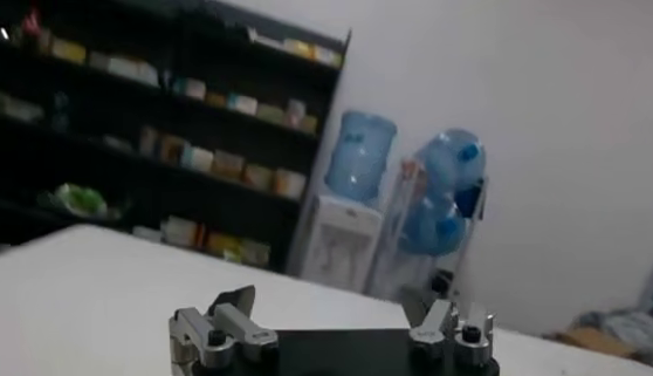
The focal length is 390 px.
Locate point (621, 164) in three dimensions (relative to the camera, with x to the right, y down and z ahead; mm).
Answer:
(1686, -132, 2239)

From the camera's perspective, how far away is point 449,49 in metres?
2.060

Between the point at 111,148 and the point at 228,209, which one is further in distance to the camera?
the point at 228,209

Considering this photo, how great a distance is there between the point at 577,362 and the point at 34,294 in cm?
81.8

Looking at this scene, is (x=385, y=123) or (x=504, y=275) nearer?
(x=385, y=123)

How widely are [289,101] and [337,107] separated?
0.880 feet

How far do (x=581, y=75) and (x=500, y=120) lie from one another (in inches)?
19.79

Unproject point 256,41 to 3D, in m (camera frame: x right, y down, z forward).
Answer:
(-0.316, -0.657, 1.745)

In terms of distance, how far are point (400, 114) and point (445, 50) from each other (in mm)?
398

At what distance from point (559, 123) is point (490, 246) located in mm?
776

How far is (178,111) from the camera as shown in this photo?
191.5cm

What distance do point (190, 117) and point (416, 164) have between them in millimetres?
1135

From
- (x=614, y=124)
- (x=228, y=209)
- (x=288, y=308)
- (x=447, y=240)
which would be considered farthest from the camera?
(x=614, y=124)

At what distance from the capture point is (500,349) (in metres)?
0.620

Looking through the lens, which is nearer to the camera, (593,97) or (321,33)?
(321,33)

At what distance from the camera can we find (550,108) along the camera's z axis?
215.8 centimetres

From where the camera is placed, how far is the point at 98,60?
1.692 m

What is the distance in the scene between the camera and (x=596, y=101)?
2.176m

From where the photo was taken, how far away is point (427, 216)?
1.714 meters

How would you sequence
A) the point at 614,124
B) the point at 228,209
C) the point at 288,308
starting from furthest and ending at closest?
1. the point at 614,124
2. the point at 228,209
3. the point at 288,308

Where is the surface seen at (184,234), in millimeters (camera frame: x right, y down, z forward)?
(-668, 220, 1772)

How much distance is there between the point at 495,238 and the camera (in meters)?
2.219

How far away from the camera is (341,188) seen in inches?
70.29
